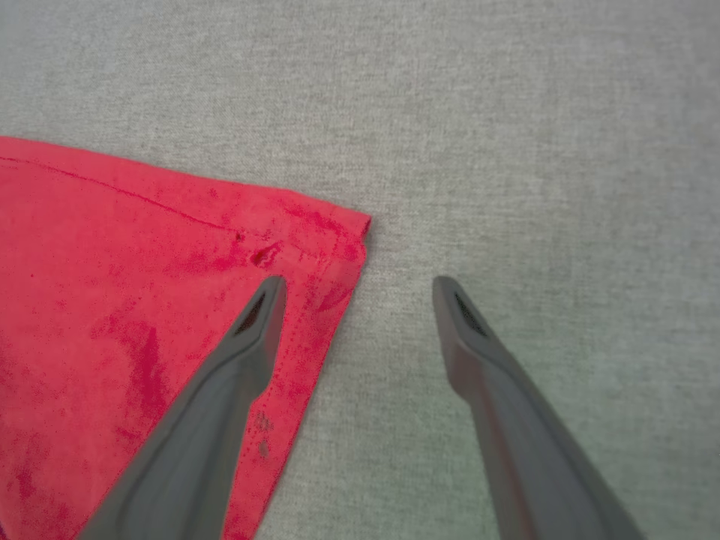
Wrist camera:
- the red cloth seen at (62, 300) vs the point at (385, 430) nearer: The point at (385, 430)
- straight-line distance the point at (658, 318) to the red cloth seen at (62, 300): 22 cm
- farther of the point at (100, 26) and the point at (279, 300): The point at (100, 26)
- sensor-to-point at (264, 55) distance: 16 cm
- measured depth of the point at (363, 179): 13 cm
